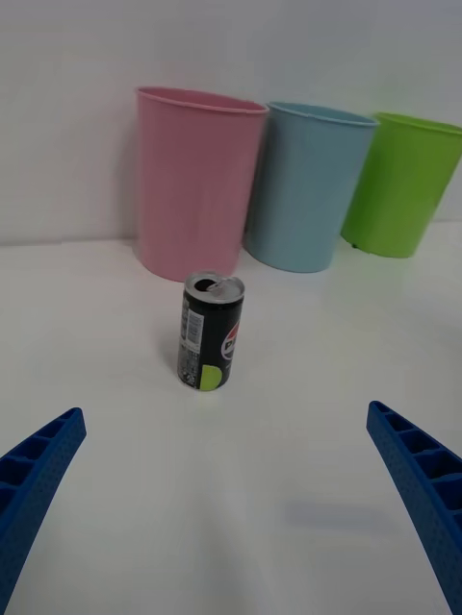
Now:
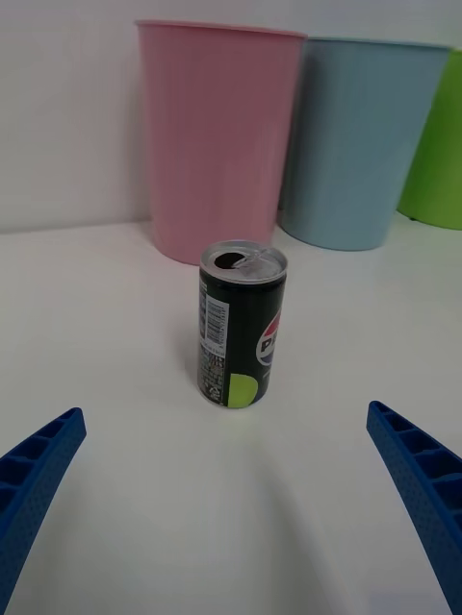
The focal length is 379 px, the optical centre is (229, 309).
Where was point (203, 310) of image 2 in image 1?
[185, 319]
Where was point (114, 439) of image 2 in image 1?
[117, 410]
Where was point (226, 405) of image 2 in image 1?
[198, 388]
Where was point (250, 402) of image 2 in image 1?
[216, 386]
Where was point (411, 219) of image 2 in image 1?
[353, 246]
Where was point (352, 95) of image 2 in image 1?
[303, 154]
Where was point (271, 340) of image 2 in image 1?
[232, 342]
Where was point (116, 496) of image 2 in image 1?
[122, 446]
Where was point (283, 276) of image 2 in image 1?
[241, 297]
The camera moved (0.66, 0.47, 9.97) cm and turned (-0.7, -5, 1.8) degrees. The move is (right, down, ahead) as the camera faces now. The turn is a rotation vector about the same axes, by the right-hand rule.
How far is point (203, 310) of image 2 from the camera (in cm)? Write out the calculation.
Match in image 1: (185, 319)
Lens distortion: small
Without the rotation = (185, 319) rotated by (0.7, 5, -1.8) degrees = (219, 315)
Shift in x = 219 − 203 = 16 px
Pixels from centre = 219 − 229 = -10 px
Depth = (focal length × move right − pixels from centre × move ahead) / shift = (379 × 0.66 − (-10) × 9.97) / 16 = (250.14 − (-99.7)) / 16 = 349.84 / 16 = 21.9 cm
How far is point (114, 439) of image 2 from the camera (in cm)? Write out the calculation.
Match in image 1: (117, 410)
Lens distortion: small
Without the rotation = (117, 410) rotated by (0.7, 5, -1.8) degrees = (155, 406)
Shift in x = 155 − 114 = 41 px
Pixels from centre = 155 − 229 = -74 px
Depth = (focal length × move right − pixels from centre × move ahead) / shift = (379 × 0.66 − (-74) × 9.97) / 41 = (250.14 − (-737.78)) / 41 = 987.92 / 41 = 24.1 cm
